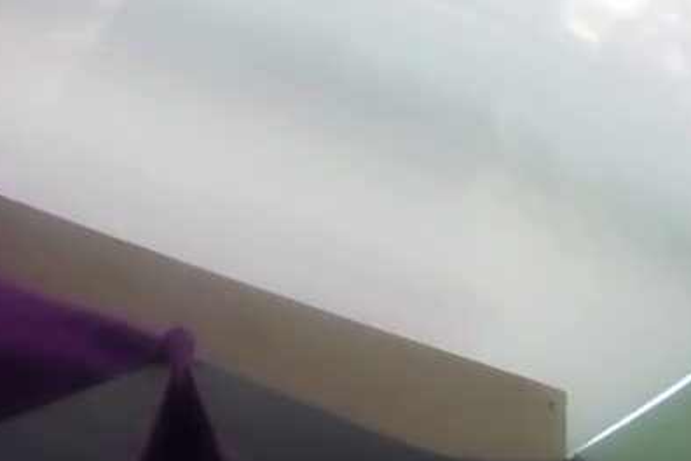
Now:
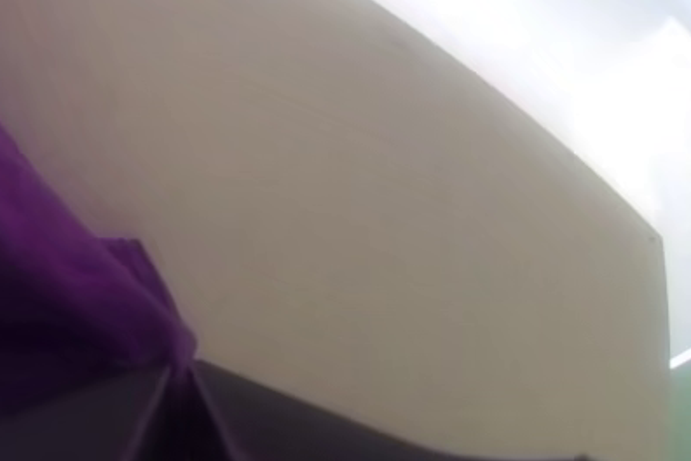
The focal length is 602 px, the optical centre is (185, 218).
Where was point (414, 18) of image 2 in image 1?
[285, 224]
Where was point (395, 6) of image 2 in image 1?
[263, 216]
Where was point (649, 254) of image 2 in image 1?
[546, 424]
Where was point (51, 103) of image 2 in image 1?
out of view
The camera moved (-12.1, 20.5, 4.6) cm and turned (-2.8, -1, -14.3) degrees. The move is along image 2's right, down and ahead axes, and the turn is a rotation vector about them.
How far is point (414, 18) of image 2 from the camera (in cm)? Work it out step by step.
In image 1: (285, 224)
Lens distortion: too large to triangulate
Depth by eye ≈ 55.4 cm
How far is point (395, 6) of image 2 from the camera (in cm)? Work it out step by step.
In image 1: (263, 216)
Lens distortion: too large to triangulate
Depth by eye ≈ 55.7 cm
